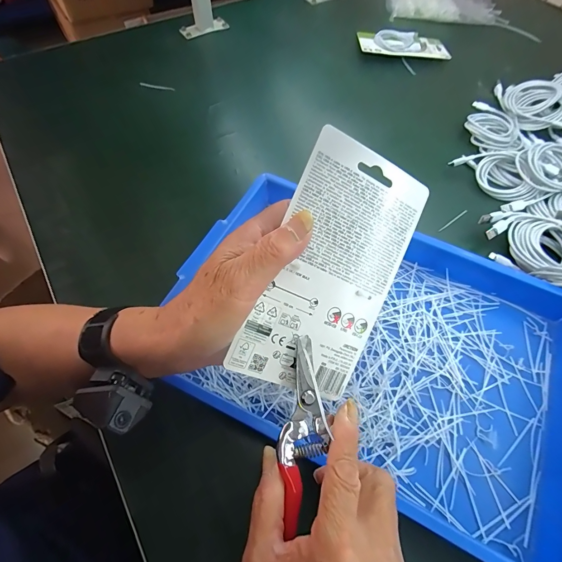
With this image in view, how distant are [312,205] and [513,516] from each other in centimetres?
33.2

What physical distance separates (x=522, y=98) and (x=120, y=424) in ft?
2.345

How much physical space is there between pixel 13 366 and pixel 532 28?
1.008 m

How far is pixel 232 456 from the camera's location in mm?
325

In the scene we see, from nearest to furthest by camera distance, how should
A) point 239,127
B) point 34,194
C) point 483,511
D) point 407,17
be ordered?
point 483,511
point 34,194
point 239,127
point 407,17

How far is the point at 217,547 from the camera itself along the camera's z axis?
289 millimetres

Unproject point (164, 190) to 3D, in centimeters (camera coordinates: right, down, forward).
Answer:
(-17.1, -13.2, 47.9)

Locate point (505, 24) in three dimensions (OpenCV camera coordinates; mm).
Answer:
(462, -528, 675)

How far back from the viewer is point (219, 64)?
62.3 centimetres

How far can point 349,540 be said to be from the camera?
17.8cm

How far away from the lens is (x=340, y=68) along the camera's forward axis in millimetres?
618

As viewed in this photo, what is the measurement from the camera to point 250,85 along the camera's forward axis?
597 millimetres

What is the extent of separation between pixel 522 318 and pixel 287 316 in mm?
324

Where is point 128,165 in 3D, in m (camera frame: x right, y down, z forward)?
(-0.235, -0.178, 0.504)

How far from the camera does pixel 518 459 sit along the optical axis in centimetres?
31.8

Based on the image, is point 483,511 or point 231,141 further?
point 231,141

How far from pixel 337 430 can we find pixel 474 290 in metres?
0.284

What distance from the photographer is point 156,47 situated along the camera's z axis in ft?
2.051

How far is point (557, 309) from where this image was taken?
0.378 meters

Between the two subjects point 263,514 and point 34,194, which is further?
point 34,194

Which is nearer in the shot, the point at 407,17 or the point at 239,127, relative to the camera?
the point at 239,127

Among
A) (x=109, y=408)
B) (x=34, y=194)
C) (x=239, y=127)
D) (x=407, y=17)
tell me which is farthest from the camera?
(x=407, y=17)

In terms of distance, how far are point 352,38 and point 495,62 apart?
0.905ft
